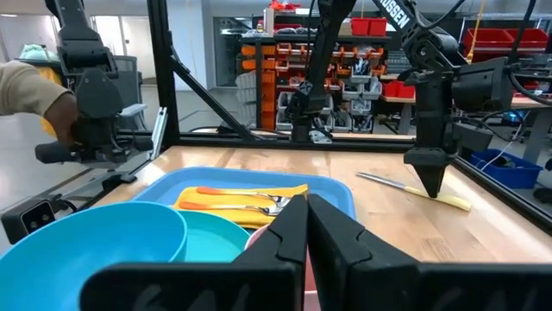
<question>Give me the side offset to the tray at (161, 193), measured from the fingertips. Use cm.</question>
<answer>left: 21.7 centimetres</answer>
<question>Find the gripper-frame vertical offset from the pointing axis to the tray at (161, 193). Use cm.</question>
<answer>down: 17.9 centimetres</answer>
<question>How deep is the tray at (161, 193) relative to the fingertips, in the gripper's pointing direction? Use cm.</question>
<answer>34.5 centimetres</answer>
